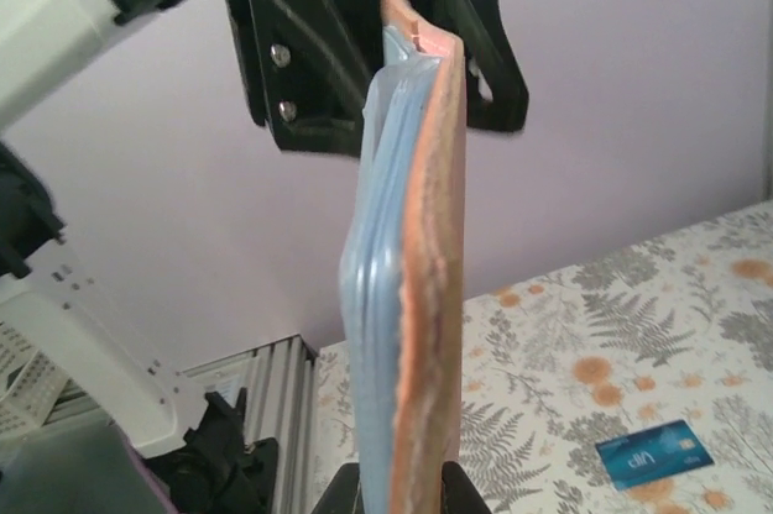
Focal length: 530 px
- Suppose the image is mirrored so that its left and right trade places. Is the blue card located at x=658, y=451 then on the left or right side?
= left
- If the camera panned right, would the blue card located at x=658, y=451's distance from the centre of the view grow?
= no
